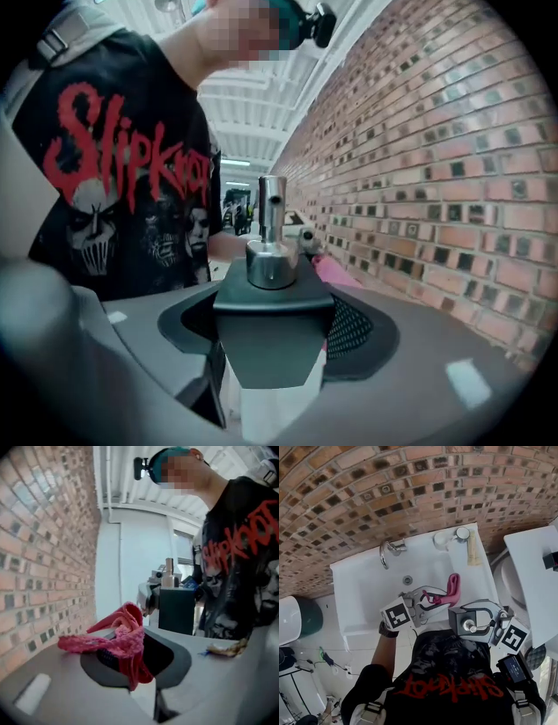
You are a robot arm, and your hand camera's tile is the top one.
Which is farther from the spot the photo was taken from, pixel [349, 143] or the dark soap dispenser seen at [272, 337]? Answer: My answer is pixel [349, 143].
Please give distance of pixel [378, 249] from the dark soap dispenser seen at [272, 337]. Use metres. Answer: It's about 0.561 m.
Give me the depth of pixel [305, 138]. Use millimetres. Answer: That's 1323 mm.
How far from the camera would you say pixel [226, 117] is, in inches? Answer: 83.8 in.
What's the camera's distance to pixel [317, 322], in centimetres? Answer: 7.7 cm or so.
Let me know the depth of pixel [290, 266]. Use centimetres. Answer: Estimated at 8.6 cm.
